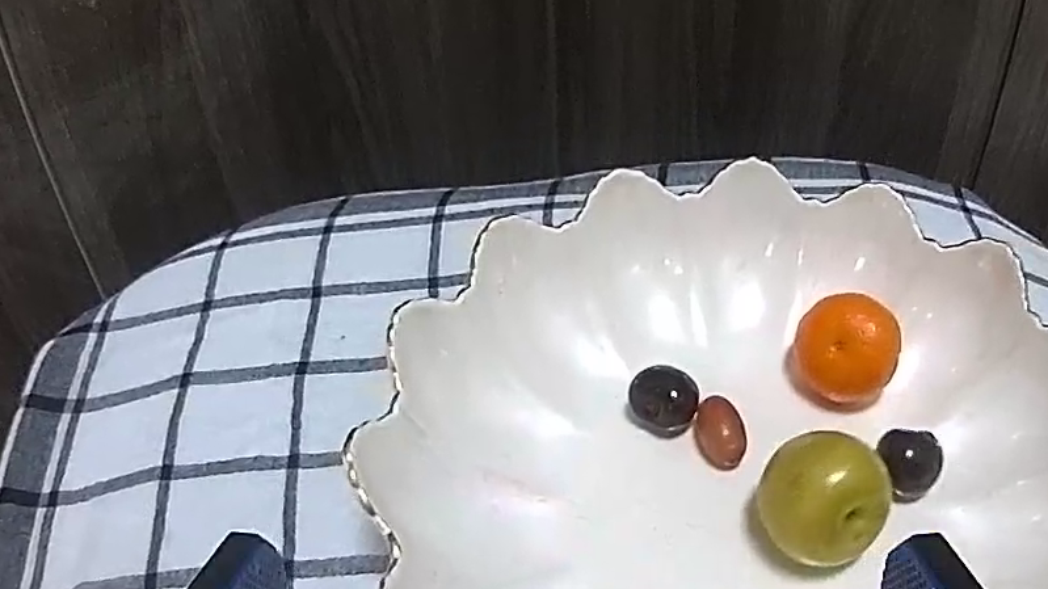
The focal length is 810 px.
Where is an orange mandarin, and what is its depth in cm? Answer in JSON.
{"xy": [845, 346], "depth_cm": 31.9}
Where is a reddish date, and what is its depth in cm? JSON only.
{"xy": [720, 432], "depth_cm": 31.4}
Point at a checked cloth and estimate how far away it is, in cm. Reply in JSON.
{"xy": [173, 374], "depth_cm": 35.7}
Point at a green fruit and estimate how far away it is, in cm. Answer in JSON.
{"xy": [823, 499], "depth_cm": 26.1}
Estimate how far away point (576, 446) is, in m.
0.328
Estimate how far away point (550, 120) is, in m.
0.751
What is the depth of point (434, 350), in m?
0.303
